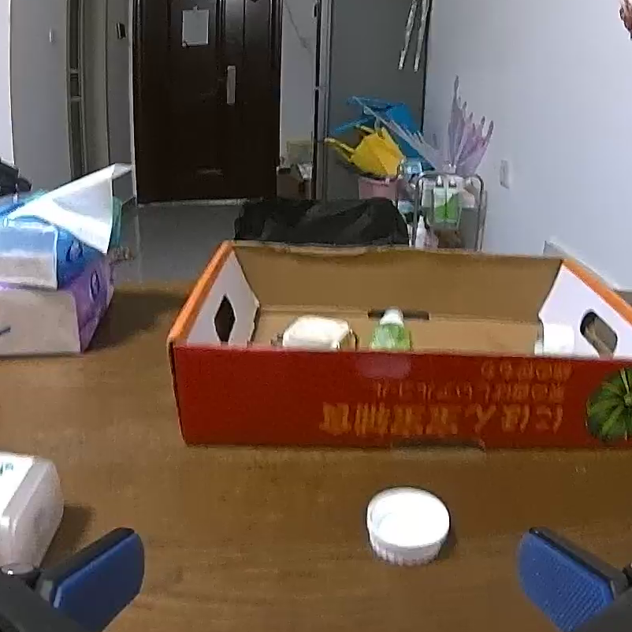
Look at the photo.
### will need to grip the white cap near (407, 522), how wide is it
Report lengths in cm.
4.1cm

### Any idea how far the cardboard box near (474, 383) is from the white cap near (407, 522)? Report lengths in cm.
9.9cm

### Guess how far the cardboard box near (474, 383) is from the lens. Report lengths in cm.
33.9cm

